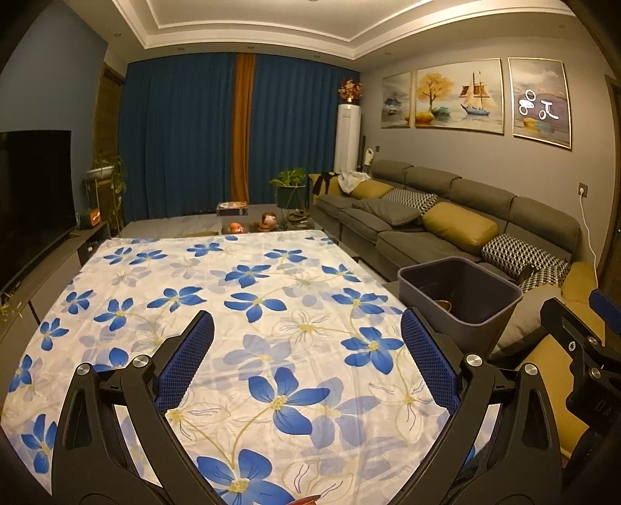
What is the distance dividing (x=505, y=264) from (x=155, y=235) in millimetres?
3286

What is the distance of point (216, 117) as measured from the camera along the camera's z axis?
2726mm

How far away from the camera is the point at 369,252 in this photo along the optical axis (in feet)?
6.13

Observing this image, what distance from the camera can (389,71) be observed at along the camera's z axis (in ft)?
8.18

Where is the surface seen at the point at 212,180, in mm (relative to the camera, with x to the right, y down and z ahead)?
(-1356, -950, 3060)

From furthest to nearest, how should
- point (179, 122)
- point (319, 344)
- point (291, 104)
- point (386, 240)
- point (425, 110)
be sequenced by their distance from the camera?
point (291, 104)
point (179, 122)
point (425, 110)
point (386, 240)
point (319, 344)

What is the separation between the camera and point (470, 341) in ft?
0.92

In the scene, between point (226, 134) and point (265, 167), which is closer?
point (226, 134)

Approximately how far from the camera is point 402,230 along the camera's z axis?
1.84m

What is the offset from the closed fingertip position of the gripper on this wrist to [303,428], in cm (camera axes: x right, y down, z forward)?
(-0.5, 16.1, 7.2)

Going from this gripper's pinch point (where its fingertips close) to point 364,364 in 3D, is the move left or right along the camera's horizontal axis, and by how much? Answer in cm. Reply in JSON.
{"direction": "right", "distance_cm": 7.8}

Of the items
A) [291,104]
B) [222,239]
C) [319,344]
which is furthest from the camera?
[291,104]

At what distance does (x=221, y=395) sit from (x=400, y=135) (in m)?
3.14

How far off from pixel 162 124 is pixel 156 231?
4.884ft

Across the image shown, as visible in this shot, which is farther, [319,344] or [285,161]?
[285,161]

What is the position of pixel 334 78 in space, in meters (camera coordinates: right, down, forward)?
(0.416, -2.652, 3.014)

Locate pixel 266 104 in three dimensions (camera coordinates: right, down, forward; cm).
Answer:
(-59.9, -203.2, 289.2)

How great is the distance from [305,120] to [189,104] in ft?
5.64

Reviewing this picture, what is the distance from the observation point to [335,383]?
264mm

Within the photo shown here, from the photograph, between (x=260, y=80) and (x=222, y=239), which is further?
(x=260, y=80)

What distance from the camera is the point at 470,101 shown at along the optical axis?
155.2cm

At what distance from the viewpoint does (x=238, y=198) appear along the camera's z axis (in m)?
3.27

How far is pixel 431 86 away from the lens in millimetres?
1932

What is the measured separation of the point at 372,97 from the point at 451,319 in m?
3.65

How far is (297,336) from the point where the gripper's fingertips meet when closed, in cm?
24.1

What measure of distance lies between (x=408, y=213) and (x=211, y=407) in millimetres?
1975

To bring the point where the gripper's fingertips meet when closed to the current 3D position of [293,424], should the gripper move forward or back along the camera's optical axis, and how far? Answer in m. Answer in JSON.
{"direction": "forward", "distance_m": 0.077}
